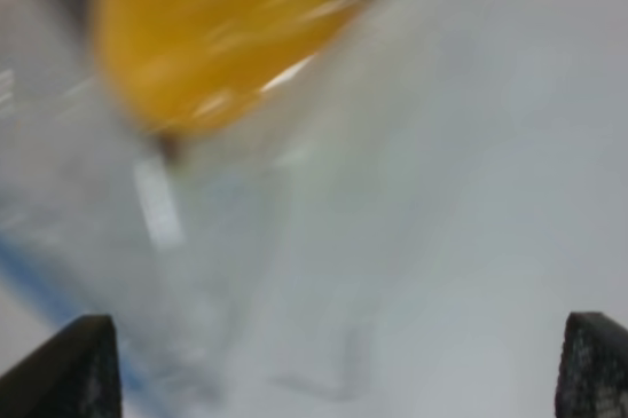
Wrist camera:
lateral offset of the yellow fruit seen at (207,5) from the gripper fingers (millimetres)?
36 mm left or so.
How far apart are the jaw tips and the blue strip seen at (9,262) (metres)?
0.299 m, roughly.
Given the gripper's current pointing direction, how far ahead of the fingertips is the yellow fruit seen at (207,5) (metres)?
0.156 m more.
